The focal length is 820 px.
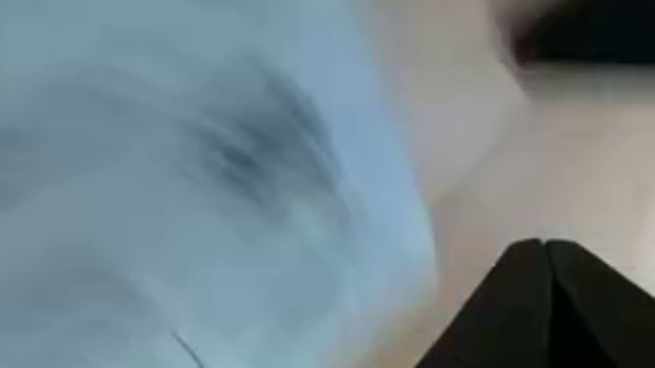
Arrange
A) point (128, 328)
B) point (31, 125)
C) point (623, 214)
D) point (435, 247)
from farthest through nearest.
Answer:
1. point (623, 214)
2. point (435, 247)
3. point (128, 328)
4. point (31, 125)

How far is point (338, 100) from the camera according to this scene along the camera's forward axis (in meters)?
0.127

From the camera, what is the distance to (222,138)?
11.6cm

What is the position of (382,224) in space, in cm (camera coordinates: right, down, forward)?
(1.0, 0.7, 14.5)

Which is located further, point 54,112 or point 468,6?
point 468,6

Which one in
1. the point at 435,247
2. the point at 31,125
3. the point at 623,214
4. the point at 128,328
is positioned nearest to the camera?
the point at 31,125

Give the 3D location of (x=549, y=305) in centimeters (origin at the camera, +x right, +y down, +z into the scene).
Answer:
(2.3, 1.3, 8.4)

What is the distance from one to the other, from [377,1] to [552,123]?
0.061 m

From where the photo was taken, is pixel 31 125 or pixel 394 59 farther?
pixel 394 59

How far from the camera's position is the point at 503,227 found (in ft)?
0.562

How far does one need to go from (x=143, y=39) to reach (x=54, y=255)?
0.028 meters

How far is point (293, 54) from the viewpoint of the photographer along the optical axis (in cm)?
11.8

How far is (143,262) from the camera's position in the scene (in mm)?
116

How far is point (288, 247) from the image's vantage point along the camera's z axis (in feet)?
0.434

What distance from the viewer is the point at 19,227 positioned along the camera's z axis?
103 millimetres

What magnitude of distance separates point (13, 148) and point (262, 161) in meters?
0.035

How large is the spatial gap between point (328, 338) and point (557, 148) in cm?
6.5

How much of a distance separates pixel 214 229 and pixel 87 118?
0.027 m

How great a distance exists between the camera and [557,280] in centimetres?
8.9

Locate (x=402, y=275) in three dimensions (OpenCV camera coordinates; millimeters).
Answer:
(14, 17, 154)

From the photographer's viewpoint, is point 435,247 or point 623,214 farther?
point 623,214

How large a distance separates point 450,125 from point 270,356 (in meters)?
0.050

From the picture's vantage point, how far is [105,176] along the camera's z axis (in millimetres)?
107
